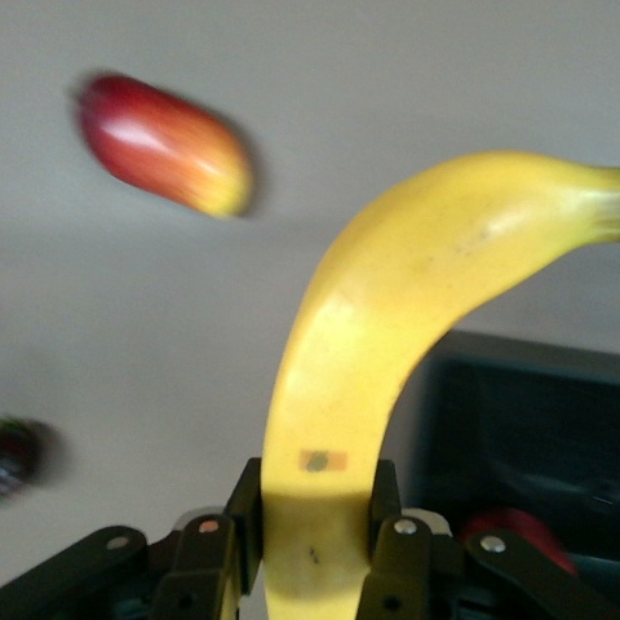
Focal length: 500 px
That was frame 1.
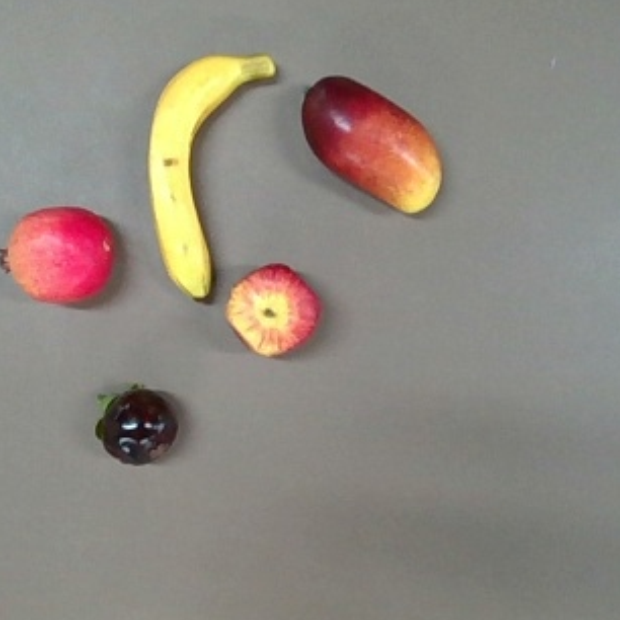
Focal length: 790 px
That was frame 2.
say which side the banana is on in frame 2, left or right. Left.
